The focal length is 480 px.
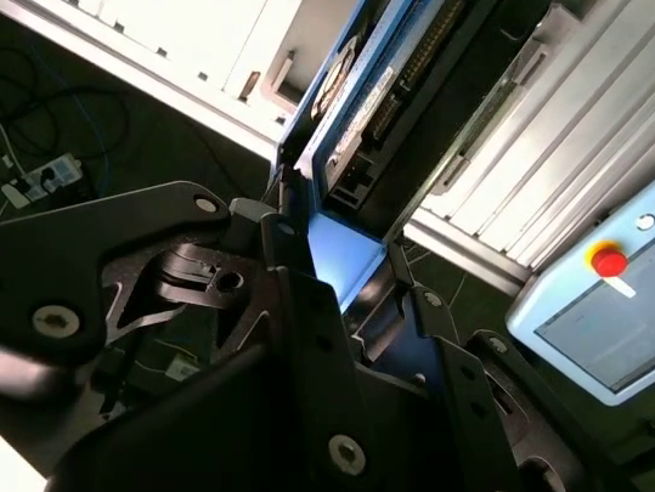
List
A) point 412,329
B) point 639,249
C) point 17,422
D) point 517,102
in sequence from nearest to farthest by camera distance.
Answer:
point 17,422 < point 412,329 < point 517,102 < point 639,249

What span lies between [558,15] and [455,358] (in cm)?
38.5

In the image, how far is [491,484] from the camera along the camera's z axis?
74 mm

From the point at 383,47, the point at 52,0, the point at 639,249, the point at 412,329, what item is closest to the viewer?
the point at 412,329

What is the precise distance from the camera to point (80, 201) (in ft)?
4.391

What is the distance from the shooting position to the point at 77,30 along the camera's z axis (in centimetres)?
40.6

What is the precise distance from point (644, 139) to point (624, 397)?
0.322 metres

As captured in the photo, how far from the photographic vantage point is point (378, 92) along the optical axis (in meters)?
0.129

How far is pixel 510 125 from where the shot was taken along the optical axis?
0.465 m

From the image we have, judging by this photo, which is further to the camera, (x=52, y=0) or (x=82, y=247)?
(x=52, y=0)

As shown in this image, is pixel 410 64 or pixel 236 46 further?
pixel 236 46

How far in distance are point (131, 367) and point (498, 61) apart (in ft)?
5.781

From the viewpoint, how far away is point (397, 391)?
9.1cm

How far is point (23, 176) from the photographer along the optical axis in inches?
50.96

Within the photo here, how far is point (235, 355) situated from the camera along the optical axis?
0.080 m

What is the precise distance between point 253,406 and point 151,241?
38mm

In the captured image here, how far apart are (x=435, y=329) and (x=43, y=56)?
1.380 meters

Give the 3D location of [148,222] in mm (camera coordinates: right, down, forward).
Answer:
(-35, -4, 92)

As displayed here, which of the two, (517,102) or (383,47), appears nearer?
(383,47)

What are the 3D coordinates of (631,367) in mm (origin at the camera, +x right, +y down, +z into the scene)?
(360, 144, 578)

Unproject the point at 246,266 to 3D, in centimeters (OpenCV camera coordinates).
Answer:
(-1.8, 0.5, 10.8)

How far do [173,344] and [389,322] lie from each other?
1.611 metres

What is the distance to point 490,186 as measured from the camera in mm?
495
